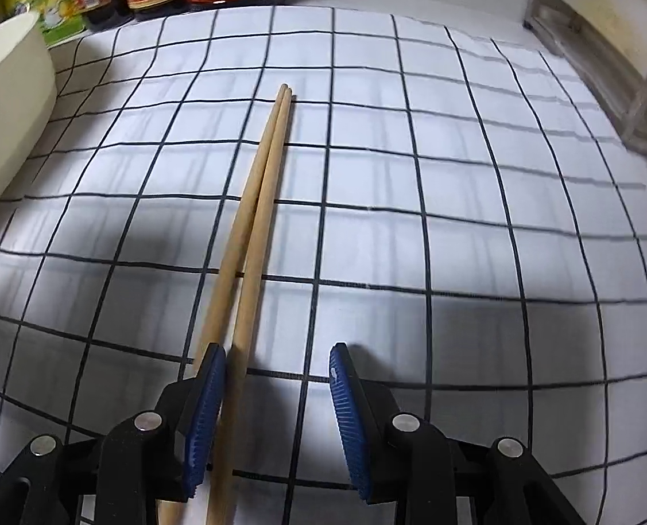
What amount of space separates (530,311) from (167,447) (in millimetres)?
148

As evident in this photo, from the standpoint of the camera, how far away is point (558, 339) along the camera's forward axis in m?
0.131

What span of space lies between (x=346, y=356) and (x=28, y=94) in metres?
0.244

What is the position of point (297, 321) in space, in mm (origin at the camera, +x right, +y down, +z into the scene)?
(-10, 22, 134)

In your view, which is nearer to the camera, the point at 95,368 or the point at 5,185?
the point at 95,368

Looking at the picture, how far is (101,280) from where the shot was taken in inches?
5.45

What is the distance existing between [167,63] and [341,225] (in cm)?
19.7

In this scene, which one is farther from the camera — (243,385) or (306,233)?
(306,233)

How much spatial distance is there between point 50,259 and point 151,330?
0.254 ft

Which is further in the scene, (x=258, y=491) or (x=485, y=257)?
(x=485, y=257)

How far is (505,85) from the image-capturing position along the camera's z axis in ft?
0.687

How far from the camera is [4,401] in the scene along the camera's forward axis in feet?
0.345

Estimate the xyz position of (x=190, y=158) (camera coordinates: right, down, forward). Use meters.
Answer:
(-0.069, -0.056, 0.173)

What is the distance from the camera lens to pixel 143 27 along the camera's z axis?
226mm

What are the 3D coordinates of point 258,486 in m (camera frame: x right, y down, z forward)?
(-0.021, 0.078, 0.104)

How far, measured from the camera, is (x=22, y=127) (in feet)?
0.501

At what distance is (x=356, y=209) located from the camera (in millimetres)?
160

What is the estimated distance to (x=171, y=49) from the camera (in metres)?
0.225

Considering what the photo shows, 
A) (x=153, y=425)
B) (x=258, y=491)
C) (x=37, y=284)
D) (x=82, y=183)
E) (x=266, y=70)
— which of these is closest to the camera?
(x=153, y=425)

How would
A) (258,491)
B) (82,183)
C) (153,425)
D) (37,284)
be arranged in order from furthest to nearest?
(82,183)
(37,284)
(258,491)
(153,425)

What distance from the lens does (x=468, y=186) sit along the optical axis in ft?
0.554

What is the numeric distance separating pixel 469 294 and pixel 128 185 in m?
0.176

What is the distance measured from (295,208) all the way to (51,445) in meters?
0.133
